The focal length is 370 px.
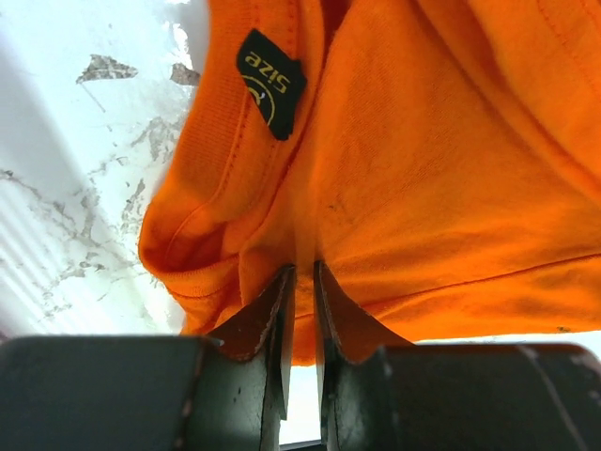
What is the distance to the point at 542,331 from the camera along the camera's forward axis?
0.19 meters

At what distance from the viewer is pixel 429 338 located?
0.18m

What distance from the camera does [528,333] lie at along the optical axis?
0.19m

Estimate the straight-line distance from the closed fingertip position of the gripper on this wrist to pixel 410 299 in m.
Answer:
0.05

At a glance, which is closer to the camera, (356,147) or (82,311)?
(356,147)

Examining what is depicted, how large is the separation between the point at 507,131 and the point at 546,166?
2.2cm

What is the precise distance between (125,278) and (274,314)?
0.269 feet

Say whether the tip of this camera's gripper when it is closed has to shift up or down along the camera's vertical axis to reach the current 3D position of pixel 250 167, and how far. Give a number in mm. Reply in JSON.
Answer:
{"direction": "up", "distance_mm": 36}

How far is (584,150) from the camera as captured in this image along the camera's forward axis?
0.11 meters

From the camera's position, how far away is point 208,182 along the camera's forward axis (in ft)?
0.35

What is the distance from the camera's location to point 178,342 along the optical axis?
0.112 ft

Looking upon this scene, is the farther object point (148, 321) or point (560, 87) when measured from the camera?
point (148, 321)

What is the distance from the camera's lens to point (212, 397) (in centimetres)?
4.2

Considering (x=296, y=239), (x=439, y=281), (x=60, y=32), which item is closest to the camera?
(x=60, y=32)

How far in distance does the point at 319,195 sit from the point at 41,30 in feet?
0.27

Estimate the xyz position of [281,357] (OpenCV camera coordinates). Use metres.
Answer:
(-0.007, 0.034, 0.097)

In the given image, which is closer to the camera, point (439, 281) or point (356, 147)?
point (356, 147)

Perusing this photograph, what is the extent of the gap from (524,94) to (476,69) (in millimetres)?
15

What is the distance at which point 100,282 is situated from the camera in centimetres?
14.5

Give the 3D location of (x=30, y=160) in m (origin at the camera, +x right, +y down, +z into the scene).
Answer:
(-0.081, -0.020, 0.107)

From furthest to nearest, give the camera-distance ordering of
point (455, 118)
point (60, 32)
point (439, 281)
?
1. point (439, 281)
2. point (455, 118)
3. point (60, 32)

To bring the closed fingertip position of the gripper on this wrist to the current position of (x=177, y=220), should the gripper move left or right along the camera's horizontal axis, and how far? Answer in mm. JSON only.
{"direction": "left", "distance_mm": 39}

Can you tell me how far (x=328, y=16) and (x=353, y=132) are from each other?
0.101 feet

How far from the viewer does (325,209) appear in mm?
123

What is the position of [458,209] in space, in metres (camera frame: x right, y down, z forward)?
(0.053, -0.006, 0.128)

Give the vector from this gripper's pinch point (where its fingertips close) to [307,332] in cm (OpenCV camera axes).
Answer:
(0.2, 2.9, 1.7)
